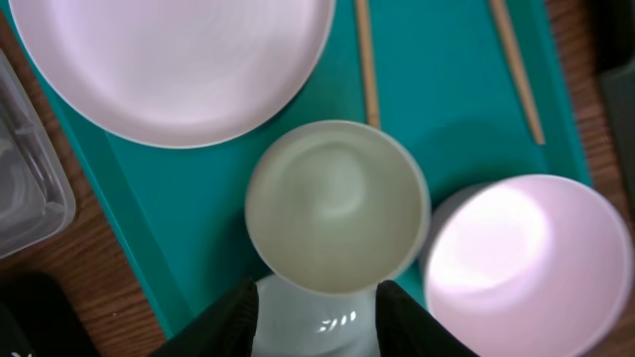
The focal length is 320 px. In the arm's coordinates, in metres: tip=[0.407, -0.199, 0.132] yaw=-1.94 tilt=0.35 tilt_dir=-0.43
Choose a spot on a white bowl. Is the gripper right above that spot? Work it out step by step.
White bowl: pixel (320, 237)
Where the gripper would land: (313, 242)
Offset right in the image: about 0.002 m
Offset up in the image: about 0.002 m
Image right, in the arm's axes = (cos(yaw), sin(yaw)) = (cos(-1.94), sin(-1.94)) = (-0.361, -0.933)
Image up, in the arm's axes = (-sin(yaw), cos(yaw)) = (0.933, -0.361)
Move = offset right * image right + offset up * image up = 0.002 * (-0.361, -0.933) + 0.002 * (0.933, -0.361) = (0.001, -0.003) m
New position = tip + move = (0.407, -0.199) + (0.001, -0.003) = (0.408, -0.202) m
Distance to move = sqrt(0.001^2 + (-0.003)^2) = 0.003 m
Lined up (within 0.02 m)? 0.003 < 0.02, so yes
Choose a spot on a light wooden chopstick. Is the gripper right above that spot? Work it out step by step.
Light wooden chopstick: pixel (534, 125)
Where the gripper would land: (313, 242)
Offset right in the image: about 0.150 m
Offset up in the image: about 0.059 m
Image right, in the arm's axes = (cos(yaw), sin(yaw)) = (cos(-1.94), sin(-1.94)) = (-0.361, -0.933)
Image up, in the arm's axes = (-sin(yaw), cos(yaw)) = (0.933, -0.361)
Move = offset right * image right + offset up * image up = 0.150 * (-0.361, -0.933) + 0.059 * (0.933, -0.361) = (0.001, -0.161) m
New position = tip + move = (0.407, -0.199) + (0.001, -0.161) = (0.408, -0.360) m
Distance to move = sqrt(0.001^2 + (-0.161)^2) = 0.161 m
Lined up (within 0.02 m)? 0.161 >= 0.02, so no
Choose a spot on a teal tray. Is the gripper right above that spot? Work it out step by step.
Teal tray: pixel (169, 191)
Where the gripper would land: (313, 242)
Offset right in the image: about -0.100 m
Offset up in the image: about 0.011 m
Image right, in the arm's axes = (cos(yaw), sin(yaw)) = (cos(-1.94), sin(-1.94)) = (-0.361, -0.933)
Image up, in the arm's axes = (-sin(yaw), cos(yaw)) = (0.933, -0.361)
Move = offset right * image right + offset up * image up = -0.100 * (-0.361, -0.933) + 0.011 * (0.933, -0.361) = (0.046, 0.089) m
New position = tip + move = (0.407, -0.199) + (0.046, 0.089) = (0.453, -0.110) m
Distance to move = sqrt(0.046^2 + 0.089^2) = 0.100 m
Lined up (within 0.02 m)? 0.100 >= 0.02, so no
